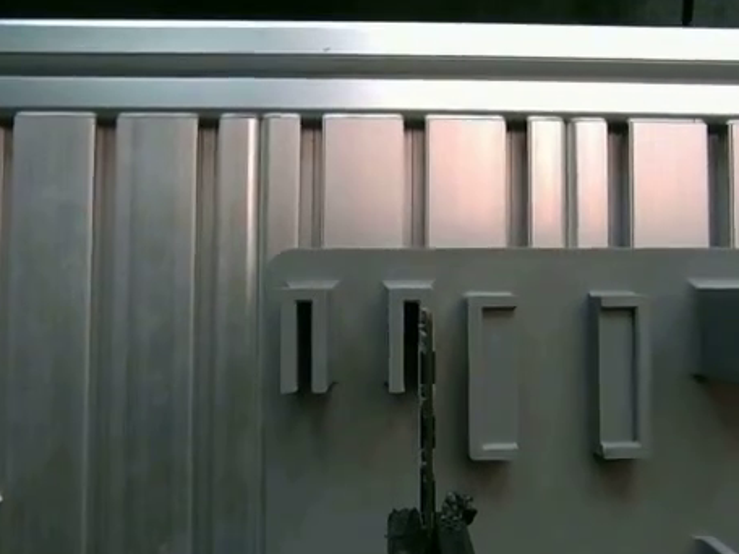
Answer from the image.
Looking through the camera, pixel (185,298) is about 0.244 metres away.
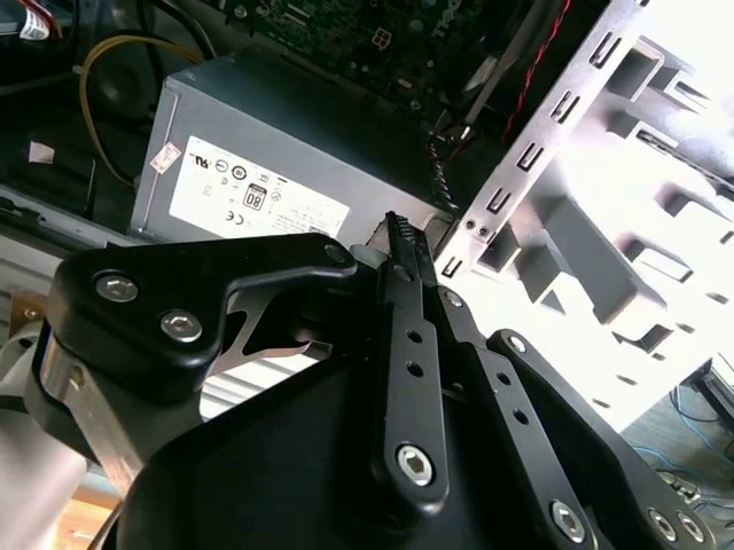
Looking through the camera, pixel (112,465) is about 0.071 metres away.
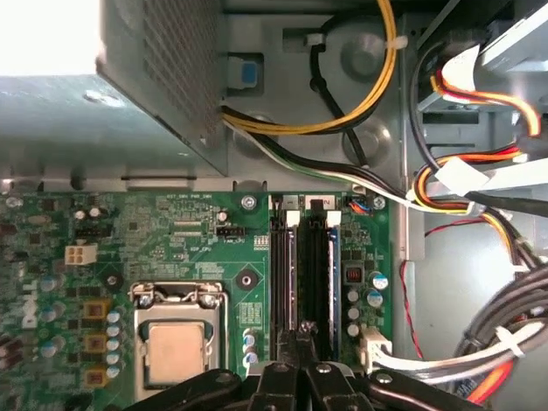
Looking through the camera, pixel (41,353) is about 0.190 metres away.
